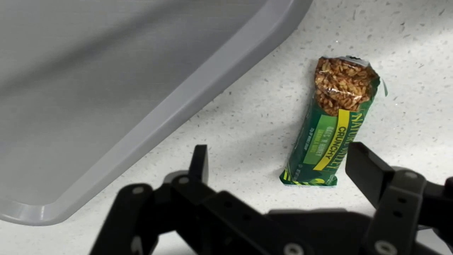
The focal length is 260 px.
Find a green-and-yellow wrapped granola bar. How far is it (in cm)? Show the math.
Location: (328, 128)
Edge pixels: (306, 115), (357, 132)
Span in the image = √((357 − 306)² + (132 − 115)²) = 54 px
Real span ≈ 4.0 cm
Distance from the camera = focal length × real span / span in the image = 260 × 4.0 / 54 = 19.3 cm
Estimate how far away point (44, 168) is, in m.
0.262
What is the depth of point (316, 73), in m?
0.184
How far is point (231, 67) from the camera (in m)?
0.173
